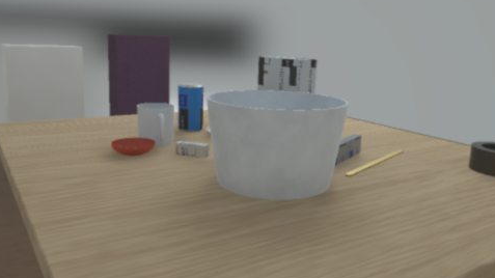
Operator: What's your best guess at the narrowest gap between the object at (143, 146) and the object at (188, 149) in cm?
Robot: 4
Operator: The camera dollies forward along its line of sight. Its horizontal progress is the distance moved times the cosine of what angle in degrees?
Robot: 13
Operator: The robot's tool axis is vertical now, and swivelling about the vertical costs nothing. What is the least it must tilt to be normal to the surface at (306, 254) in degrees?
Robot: 0
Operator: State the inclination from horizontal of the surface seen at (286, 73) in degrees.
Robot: 90
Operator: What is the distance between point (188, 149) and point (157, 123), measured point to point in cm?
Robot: 11
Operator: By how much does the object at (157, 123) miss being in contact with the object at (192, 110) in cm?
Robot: 9
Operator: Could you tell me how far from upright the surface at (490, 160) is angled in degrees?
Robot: 0
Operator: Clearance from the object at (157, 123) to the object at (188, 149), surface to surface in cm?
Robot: 4
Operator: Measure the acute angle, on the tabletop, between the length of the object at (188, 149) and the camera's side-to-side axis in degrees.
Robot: 16
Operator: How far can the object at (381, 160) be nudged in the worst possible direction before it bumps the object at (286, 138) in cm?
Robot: 4
